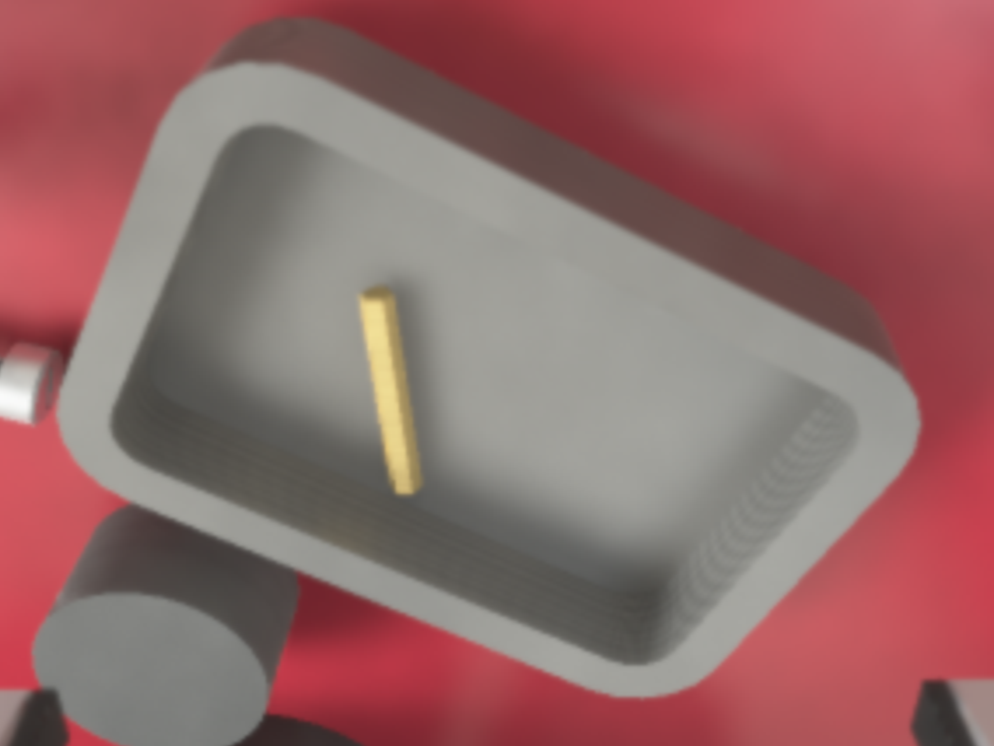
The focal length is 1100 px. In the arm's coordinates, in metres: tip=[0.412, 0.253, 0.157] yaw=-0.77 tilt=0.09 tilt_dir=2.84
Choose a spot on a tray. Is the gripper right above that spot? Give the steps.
Tray: at (523, 369)
Going straight down, the gripper lands at: (525, 337)
Offset right in the image ≈ 0.000 m
Offset up in the image ≈ -0.006 m
Image right, in the arm's axes = (cos(yaw), sin(yaw)) = (cos(-0.77), sin(-0.77)) = (0.718, -0.696)
Image up, in the arm's axes = (-sin(yaw), cos(yaw)) = (0.696, 0.718)
Move = offset right × image right + offset up × image up = 0.000 × (0.718, -0.696) + (-0.006) × (0.696, 0.718) = (-0.004, -0.004) m
New position = tip + move = (0.412, 0.253) + (-0.004, -0.004) = (0.408, 0.249) m
Length of the move = √((-0.004)² + (-0.004)²) = 0.006 m
Lined up (within 0.02 m)? 0.006 < 0.02, so yes
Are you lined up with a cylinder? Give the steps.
Cylinder: at (166, 635)
Going straight down, the gripper lands at: (525, 337)
Offset right in the image ≈ -0.053 m
Offset up in the image ≈ -0.044 m
Image right, in the arm's axes = (cos(yaw), sin(yaw)) = (cos(-0.77), sin(-0.77)) = (0.718, -0.696)
Image up, in the arm's axes = (-sin(yaw), cos(yaw)) = (0.696, 0.718)
Move = offset right × image right + offset up × image up = -0.053 × (0.718, -0.696) + (-0.044) × (0.696, 0.718) = (-0.069, 0.005) m
New position = tip + move = (0.412, 0.253) + (-0.069, 0.005) = (0.343, 0.258) m
Length of the move = √((-0.069)² + 0.005²) = 0.069 m
Lined up (within 0.02 m)? 0.069 ≥ 0.02, so no
